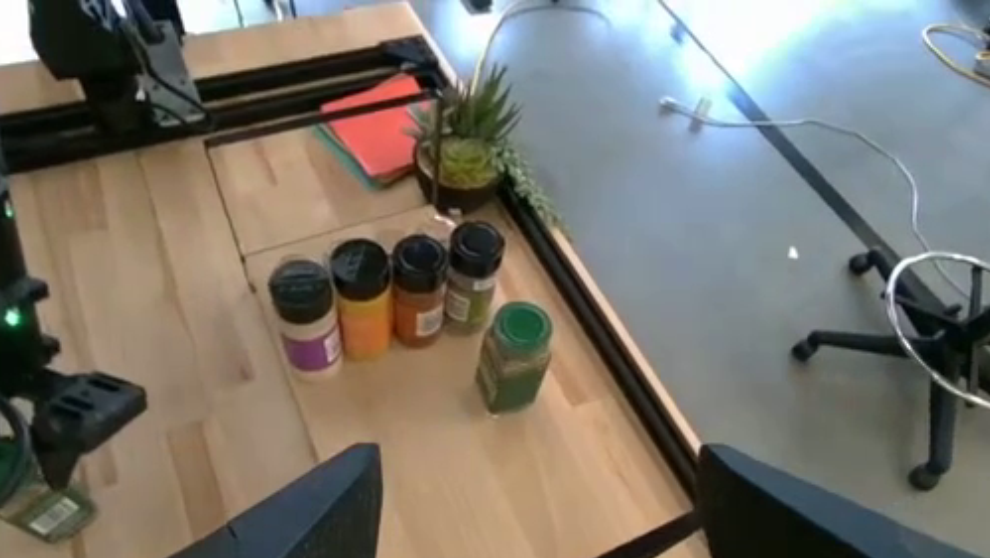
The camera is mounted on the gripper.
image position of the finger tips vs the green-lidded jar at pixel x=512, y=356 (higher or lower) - lower
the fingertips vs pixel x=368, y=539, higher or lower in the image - higher
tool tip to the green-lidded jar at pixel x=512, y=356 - 36.5 centimetres
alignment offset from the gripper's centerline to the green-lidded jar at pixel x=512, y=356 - right by 1.1 centimetres and down by 10.9 centimetres
